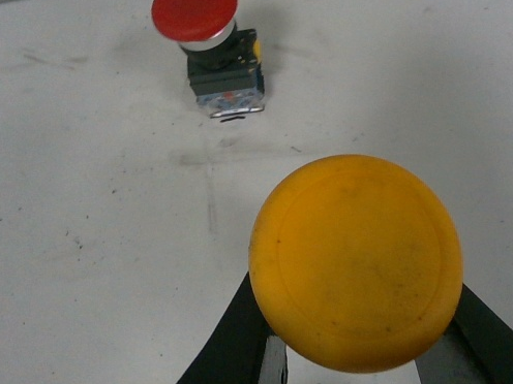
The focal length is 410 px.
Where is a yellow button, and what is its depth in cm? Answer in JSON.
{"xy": [355, 258], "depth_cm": 6.8}
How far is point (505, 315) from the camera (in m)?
0.18
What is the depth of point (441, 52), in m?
0.24
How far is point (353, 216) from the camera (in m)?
0.07
